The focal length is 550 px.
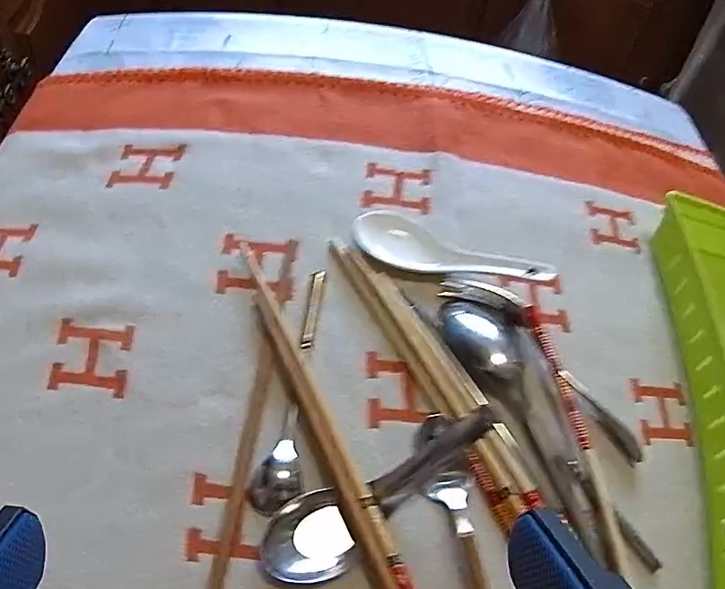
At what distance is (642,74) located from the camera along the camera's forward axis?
994 mm

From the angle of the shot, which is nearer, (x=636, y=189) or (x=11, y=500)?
(x=11, y=500)

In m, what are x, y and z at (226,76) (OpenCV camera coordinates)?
(-0.106, -0.184, 0.425)

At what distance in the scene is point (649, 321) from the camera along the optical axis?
0.35 m

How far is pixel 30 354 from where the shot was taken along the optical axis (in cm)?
26.8

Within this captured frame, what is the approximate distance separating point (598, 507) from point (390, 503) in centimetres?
11.8

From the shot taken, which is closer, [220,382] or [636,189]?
[220,382]

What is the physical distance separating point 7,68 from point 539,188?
1.865 feet

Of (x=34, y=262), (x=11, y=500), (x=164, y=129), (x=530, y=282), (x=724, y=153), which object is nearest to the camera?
(x=11, y=500)

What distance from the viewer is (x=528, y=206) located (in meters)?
0.39

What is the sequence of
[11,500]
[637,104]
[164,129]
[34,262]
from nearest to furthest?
[11,500] → [34,262] → [164,129] → [637,104]

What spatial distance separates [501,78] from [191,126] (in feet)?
0.96

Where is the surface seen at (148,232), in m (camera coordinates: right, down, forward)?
(-0.132, -0.041, 0.325)

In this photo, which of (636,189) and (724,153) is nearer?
(636,189)

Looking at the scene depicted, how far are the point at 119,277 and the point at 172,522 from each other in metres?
0.15

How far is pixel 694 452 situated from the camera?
0.30 m

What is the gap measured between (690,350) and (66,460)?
0.39 metres

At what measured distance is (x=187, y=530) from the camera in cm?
23.3

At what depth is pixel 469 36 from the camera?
36.97 inches

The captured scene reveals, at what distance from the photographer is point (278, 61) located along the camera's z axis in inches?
17.86

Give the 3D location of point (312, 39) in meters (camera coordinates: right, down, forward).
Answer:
(-0.039, -0.244, 0.485)

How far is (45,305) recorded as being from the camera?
0.29 meters
